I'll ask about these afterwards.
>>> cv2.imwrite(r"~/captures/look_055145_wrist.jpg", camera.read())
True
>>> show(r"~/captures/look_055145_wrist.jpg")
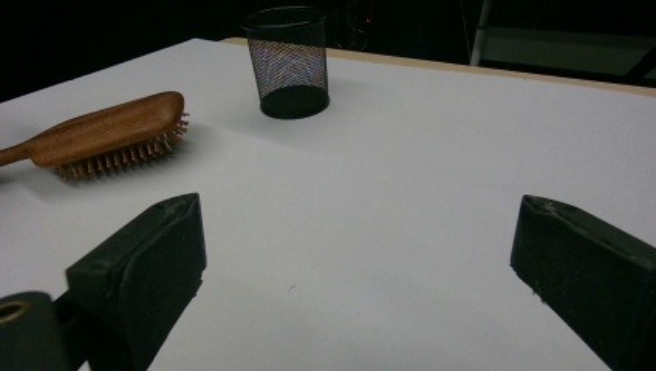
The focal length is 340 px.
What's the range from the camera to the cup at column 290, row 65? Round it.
About 0.34 meters
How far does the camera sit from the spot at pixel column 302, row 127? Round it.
About 0.36 meters
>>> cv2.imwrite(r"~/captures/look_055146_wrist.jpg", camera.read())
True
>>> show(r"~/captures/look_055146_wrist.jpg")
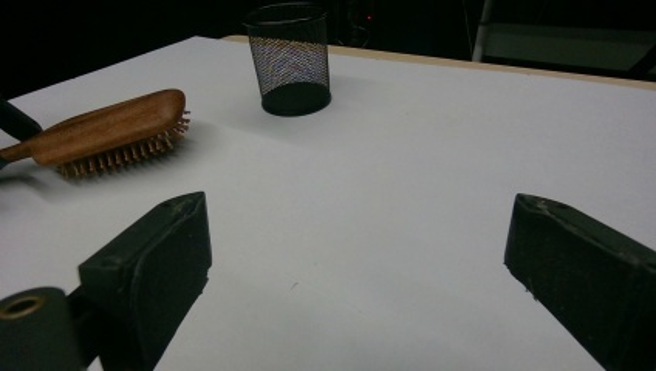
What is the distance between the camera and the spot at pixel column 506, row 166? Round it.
About 0.27 meters
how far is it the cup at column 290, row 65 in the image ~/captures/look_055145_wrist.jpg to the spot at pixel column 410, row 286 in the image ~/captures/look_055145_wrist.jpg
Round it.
About 0.24 meters
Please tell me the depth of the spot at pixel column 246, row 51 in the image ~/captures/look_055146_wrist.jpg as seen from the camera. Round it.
About 0.57 meters
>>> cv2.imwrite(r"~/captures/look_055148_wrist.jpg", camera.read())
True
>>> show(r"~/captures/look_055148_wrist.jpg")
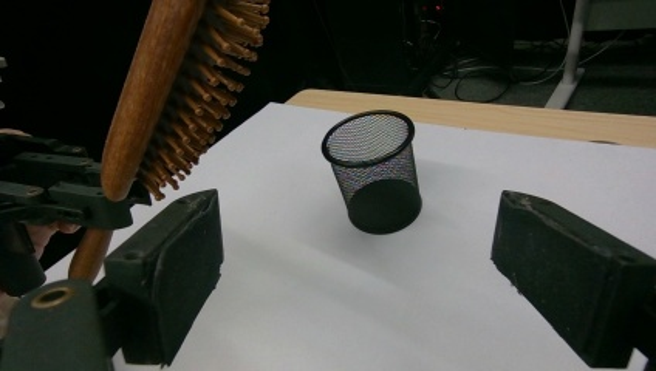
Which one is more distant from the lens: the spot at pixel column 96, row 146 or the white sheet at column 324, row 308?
The spot at pixel column 96, row 146
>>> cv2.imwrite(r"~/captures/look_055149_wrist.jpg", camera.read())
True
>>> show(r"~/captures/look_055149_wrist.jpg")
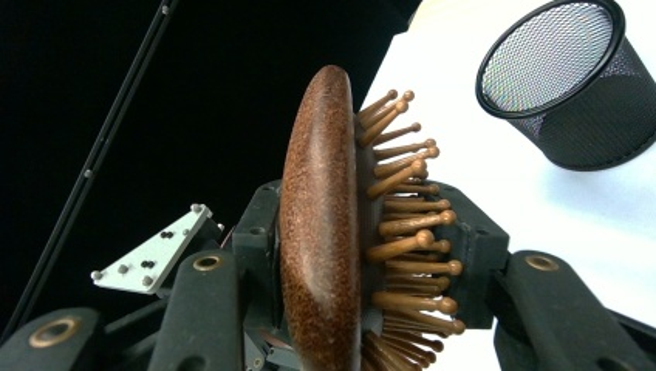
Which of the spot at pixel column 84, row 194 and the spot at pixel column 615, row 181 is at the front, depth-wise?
The spot at pixel column 615, row 181
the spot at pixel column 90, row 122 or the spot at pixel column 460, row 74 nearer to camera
The spot at pixel column 460, row 74
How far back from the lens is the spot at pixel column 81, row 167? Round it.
About 1.00 meters
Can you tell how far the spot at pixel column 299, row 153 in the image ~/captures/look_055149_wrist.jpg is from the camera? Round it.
About 0.07 meters
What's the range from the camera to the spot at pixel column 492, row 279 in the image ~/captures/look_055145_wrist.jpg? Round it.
About 0.20 meters
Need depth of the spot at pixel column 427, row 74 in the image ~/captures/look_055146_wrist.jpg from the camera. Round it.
About 0.43 meters
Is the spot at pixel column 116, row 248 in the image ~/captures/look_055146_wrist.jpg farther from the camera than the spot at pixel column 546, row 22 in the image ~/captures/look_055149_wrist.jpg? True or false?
False
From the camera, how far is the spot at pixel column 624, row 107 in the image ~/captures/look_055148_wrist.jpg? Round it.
About 1.31 meters
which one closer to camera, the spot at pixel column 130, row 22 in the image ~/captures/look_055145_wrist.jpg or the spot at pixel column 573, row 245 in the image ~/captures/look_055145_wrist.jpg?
The spot at pixel column 573, row 245 in the image ~/captures/look_055145_wrist.jpg
